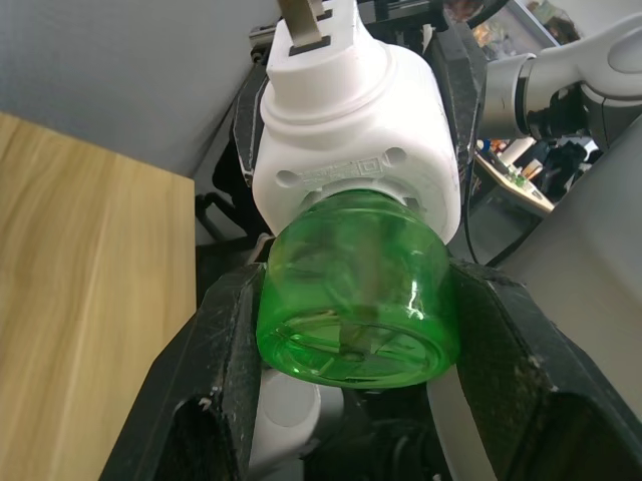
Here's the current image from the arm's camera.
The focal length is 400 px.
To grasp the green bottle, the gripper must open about 3.9 centimetres.
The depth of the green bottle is 7.5 centimetres.
